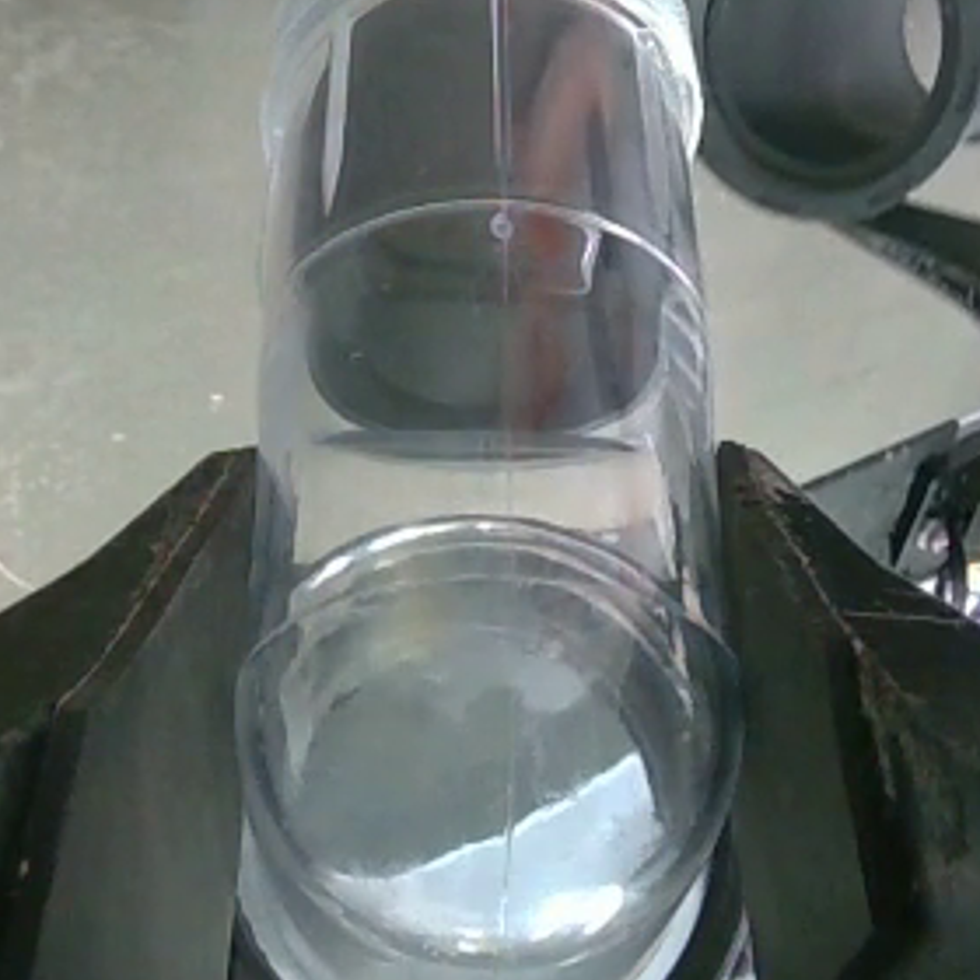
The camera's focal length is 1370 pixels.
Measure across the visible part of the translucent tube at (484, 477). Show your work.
Physical size ≈ 4.2 cm
Endpoints: (267, 477), (708, 477)
Size in the image = 708 - 267 = 441 px
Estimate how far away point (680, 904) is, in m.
0.11
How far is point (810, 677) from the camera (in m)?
0.09
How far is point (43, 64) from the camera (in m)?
0.21
